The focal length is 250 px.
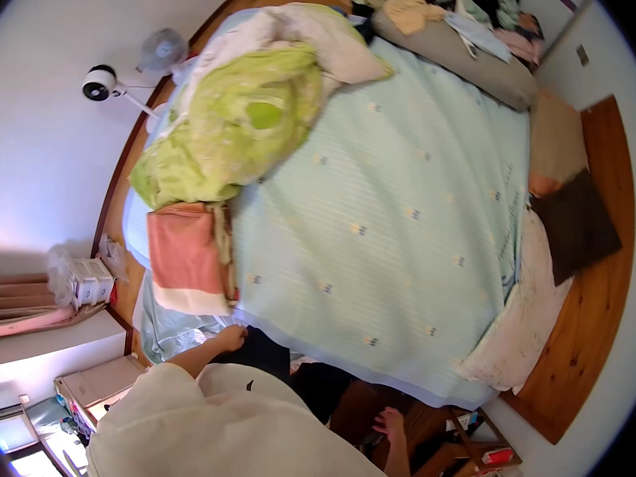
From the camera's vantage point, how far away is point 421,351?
736 millimetres

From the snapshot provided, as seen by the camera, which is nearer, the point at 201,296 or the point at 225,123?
the point at 225,123

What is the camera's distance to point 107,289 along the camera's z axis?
146.1cm

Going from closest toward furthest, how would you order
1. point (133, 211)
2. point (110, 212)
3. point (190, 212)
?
1. point (190, 212)
2. point (133, 211)
3. point (110, 212)

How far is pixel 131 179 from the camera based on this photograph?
3.009 ft

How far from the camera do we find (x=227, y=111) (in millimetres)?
615

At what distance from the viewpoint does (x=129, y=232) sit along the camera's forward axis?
0.951m

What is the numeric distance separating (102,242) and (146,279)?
0.664 m

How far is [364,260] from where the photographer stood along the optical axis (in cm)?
77.9

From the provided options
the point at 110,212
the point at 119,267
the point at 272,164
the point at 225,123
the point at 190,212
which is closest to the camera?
the point at 225,123

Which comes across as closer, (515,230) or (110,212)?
(515,230)

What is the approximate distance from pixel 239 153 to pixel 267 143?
10.5 centimetres

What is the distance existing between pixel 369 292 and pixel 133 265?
172.5 centimetres

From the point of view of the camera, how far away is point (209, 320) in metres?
1.299

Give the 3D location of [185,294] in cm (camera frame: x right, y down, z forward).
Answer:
(-45.8, 19.9, 74.6)

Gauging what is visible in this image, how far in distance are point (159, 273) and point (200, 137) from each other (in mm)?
519

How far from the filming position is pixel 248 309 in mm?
821

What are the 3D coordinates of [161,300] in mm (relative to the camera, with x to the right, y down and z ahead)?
(-608, 248, 790)

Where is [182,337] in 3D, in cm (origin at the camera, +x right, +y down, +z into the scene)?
(-90.0, 67.7, 136.6)

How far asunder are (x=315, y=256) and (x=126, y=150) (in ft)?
6.594

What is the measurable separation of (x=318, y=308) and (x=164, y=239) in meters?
0.582

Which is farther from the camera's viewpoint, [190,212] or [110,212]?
[110,212]

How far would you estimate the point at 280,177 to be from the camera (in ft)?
2.686
